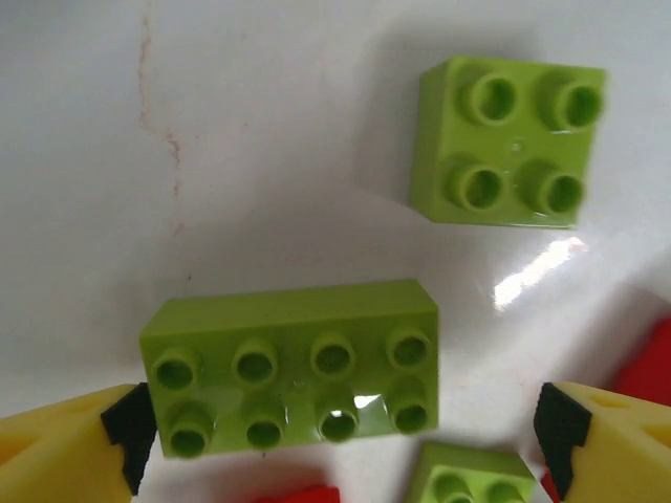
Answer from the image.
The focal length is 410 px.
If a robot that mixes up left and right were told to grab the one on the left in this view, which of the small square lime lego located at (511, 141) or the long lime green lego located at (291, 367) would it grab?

The small square lime lego.

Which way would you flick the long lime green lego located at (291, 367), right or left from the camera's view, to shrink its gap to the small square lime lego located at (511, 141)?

Right.

